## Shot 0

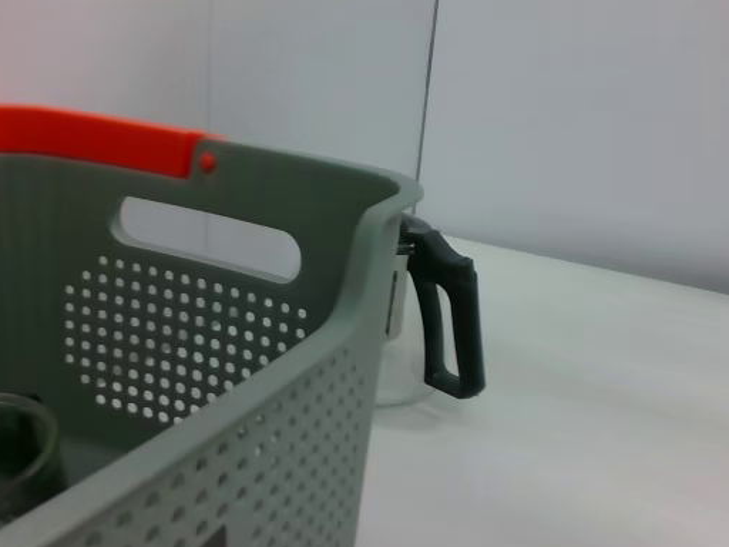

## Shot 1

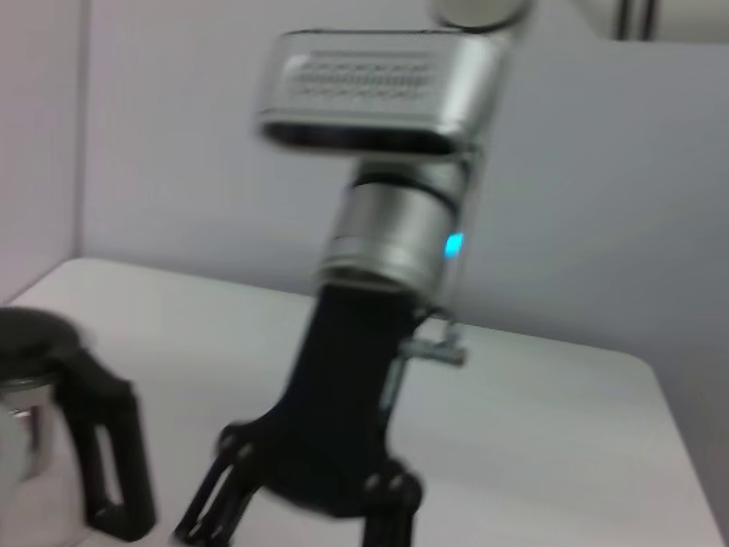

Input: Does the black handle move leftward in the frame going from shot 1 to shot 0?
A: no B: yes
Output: A: no
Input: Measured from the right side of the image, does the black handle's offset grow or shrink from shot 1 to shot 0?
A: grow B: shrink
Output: B: shrink
